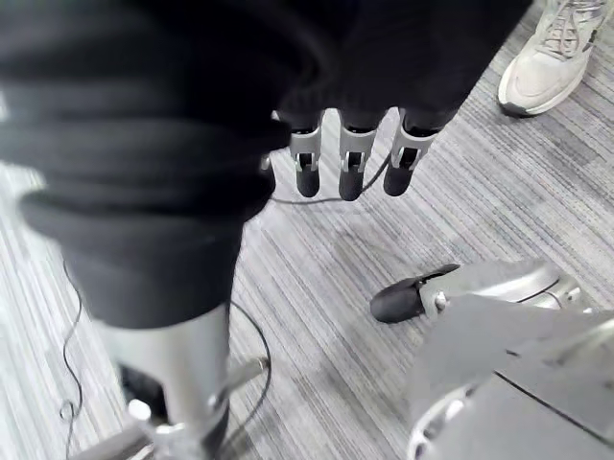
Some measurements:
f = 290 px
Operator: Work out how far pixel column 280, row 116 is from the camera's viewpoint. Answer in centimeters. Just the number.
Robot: 15.2
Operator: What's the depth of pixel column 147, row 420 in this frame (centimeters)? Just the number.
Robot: 11.7
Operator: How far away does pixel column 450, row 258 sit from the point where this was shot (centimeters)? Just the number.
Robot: 54.7
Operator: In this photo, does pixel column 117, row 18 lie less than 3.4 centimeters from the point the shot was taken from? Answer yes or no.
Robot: no
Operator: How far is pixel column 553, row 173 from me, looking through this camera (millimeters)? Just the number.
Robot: 506
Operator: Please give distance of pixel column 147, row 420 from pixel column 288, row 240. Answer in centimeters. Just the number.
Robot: 54.7
